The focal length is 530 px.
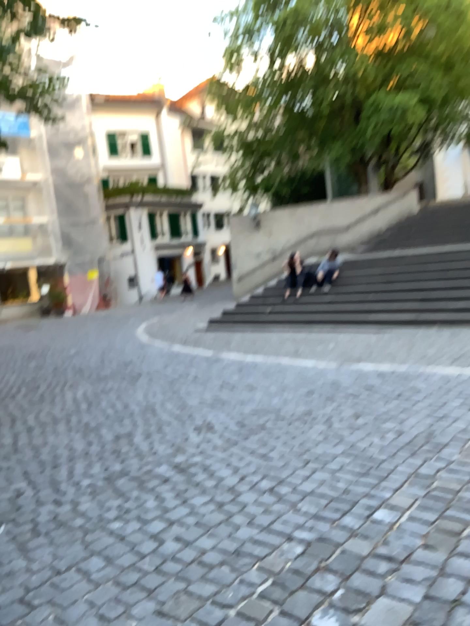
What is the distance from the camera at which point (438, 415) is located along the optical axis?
14.1 feet

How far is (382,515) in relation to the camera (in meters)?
2.73

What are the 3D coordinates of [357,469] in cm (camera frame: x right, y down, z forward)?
(78, 104, 333)

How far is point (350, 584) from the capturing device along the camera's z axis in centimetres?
218

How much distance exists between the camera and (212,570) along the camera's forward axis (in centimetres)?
240

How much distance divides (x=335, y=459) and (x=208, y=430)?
1.32 metres

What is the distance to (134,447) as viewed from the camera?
4258 mm

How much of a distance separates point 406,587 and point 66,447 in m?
3.17

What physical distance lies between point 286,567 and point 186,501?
3.07ft

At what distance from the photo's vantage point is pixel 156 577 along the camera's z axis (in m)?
2.39

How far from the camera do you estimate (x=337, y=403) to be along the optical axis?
491 centimetres

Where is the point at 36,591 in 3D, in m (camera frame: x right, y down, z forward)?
(-0.90, 1.30, 2.39)

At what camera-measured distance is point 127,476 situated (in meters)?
3.64

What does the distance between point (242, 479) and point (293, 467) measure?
1.19 feet

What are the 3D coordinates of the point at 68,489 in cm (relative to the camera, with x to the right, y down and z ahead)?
(-112, 124, 356)

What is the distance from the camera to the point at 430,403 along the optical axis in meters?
4.65
